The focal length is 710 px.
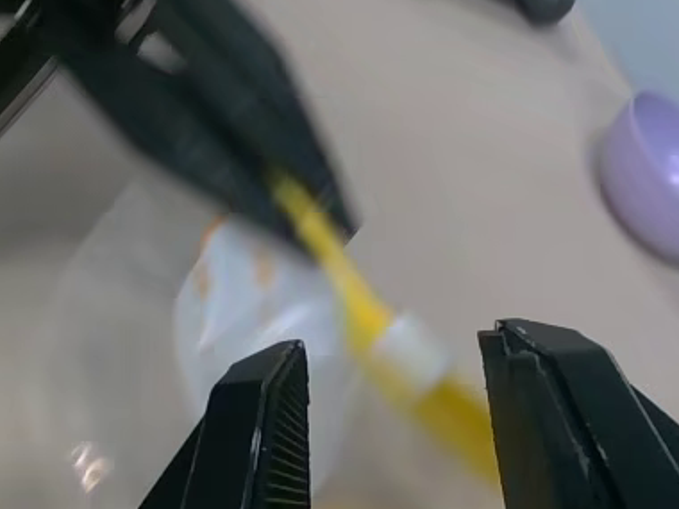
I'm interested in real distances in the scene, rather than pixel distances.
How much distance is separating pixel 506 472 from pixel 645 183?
1.316ft

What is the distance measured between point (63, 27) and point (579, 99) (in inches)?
19.58

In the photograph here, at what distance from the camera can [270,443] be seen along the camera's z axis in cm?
7.2

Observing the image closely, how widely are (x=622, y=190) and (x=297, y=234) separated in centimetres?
36.5

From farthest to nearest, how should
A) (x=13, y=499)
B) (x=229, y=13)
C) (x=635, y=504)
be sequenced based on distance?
1. (x=13, y=499)
2. (x=229, y=13)
3. (x=635, y=504)

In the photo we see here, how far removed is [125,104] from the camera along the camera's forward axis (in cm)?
14.1

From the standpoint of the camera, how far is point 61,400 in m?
0.213

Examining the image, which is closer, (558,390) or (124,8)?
(558,390)

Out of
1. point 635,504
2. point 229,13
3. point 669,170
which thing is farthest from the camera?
point 669,170

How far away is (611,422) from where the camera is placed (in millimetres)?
67

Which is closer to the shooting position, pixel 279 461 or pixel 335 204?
pixel 279 461

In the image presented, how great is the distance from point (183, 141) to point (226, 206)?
1.6cm

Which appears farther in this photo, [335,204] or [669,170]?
[669,170]

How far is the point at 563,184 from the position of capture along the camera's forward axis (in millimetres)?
475

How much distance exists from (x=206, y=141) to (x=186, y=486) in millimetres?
86

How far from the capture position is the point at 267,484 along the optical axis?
2.66 inches

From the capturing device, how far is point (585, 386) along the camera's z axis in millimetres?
71

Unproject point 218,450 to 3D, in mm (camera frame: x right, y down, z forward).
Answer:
(-12, 20, 70)

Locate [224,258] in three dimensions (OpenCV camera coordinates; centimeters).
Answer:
(-2.4, 0.1, 14.7)

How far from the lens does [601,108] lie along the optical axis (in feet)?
1.913

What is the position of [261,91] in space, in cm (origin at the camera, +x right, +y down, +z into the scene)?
(-1.5, -3.2, 14.0)

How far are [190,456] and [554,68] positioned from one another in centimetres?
56.3

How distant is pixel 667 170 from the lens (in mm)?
483
